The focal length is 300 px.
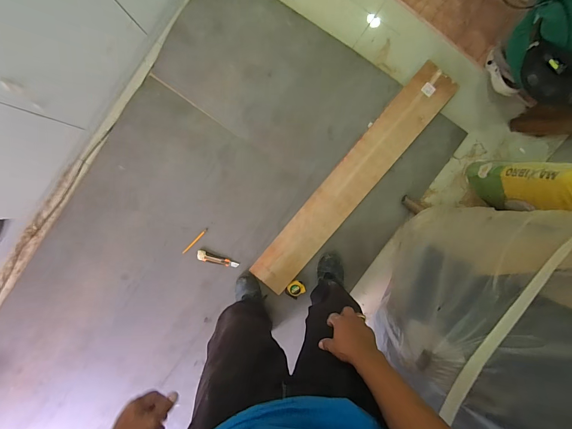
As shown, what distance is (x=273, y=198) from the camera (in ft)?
4.186

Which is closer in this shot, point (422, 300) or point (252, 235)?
point (422, 300)

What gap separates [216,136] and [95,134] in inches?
20.23

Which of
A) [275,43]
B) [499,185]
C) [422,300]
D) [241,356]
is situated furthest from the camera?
[275,43]

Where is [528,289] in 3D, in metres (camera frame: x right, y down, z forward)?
(0.464, 0.144, 0.580)

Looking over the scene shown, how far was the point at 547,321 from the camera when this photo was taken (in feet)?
1.721

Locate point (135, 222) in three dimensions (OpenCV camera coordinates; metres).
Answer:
(-0.650, 0.034, 1.303)

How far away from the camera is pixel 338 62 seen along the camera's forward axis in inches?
46.51

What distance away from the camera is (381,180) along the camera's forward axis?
126.4 cm

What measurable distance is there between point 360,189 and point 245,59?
27.49 inches

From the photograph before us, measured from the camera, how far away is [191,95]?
122.0cm

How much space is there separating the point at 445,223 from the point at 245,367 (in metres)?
0.838

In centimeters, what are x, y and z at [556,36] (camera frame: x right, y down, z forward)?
(72.7, -47.9, 81.3)

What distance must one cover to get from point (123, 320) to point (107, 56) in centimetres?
107.2

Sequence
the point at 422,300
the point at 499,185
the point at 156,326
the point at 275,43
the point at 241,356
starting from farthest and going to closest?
the point at 156,326 → the point at 275,43 → the point at 499,185 → the point at 422,300 → the point at 241,356

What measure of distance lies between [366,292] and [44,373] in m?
1.495

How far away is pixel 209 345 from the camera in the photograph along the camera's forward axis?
85.7 centimetres

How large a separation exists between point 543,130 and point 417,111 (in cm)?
49.1

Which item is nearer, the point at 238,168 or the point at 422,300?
the point at 422,300

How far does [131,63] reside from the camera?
1201 mm

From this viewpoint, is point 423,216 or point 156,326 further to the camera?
point 156,326

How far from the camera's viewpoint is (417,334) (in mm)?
693

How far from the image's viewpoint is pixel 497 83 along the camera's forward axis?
114.9 centimetres
